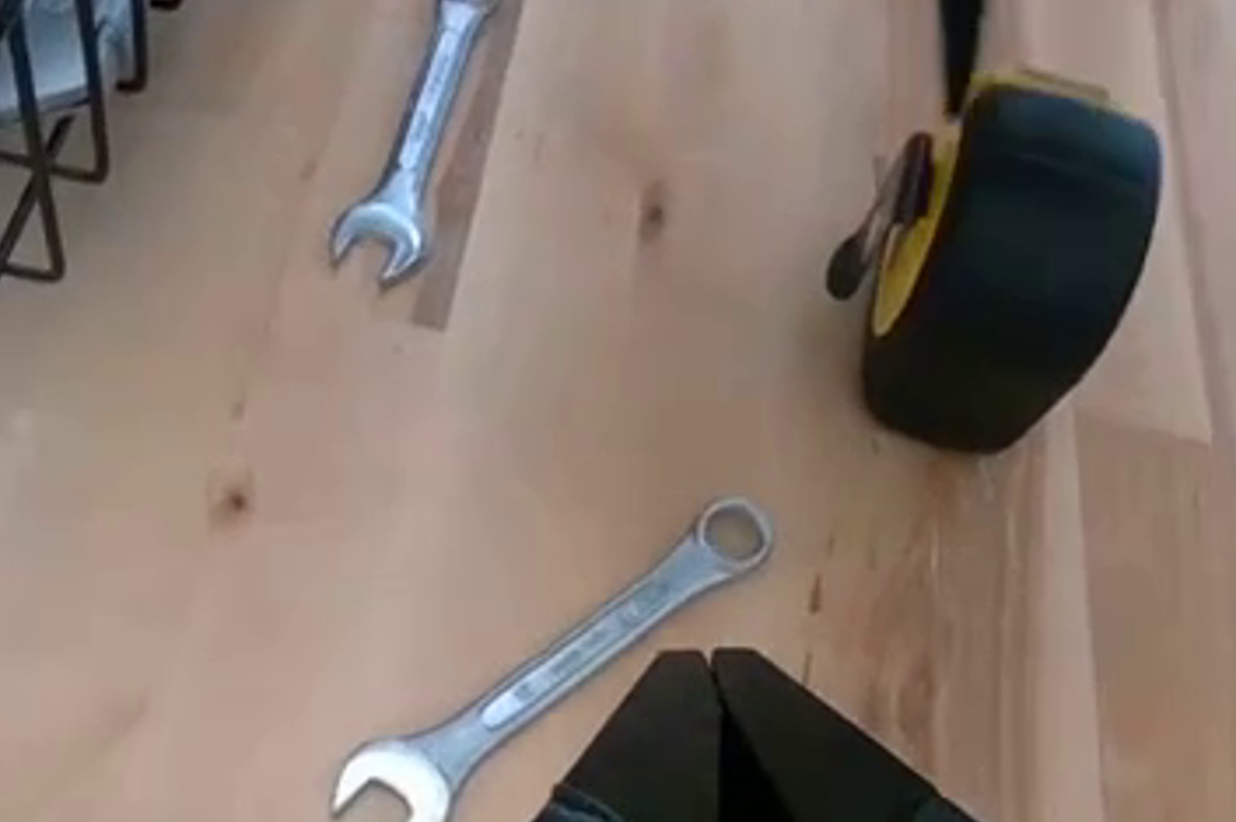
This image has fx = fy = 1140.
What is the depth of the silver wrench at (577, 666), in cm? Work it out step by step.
True size ≈ 11.2 cm
Opposite edges: (396, 793), (772, 531)
Apparent size = sqrt((772 - 396)^2 + (793 - 531)^2) = 458 px
Depth = focal length * true size / apparent size = 1140 * 11.2 / 458 = 27.9 cm
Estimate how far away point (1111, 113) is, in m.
0.27
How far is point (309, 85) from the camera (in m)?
0.32
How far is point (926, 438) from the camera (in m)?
0.30
